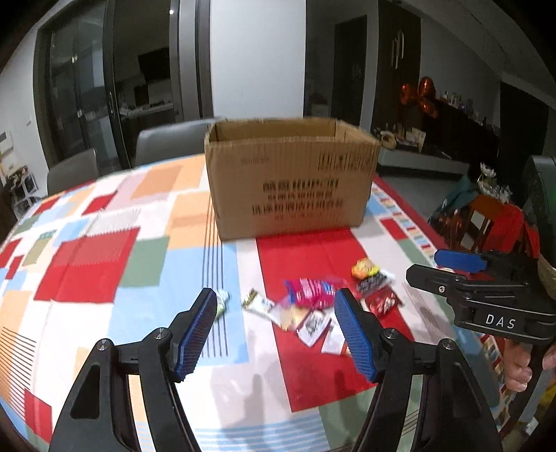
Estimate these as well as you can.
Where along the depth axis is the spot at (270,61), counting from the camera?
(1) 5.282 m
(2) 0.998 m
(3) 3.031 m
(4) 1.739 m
(2) 0.998 m
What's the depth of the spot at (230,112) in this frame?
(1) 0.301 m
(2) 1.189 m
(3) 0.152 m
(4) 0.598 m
(2) 1.189 m
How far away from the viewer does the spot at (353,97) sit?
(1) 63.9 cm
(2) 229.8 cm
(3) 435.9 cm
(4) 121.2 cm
(2) 229.8 cm
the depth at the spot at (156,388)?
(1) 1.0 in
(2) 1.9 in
(2) 1.9 in
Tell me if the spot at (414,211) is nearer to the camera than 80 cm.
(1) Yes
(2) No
(1) Yes
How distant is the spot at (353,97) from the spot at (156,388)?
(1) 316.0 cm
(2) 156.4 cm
(1) 316.0 cm
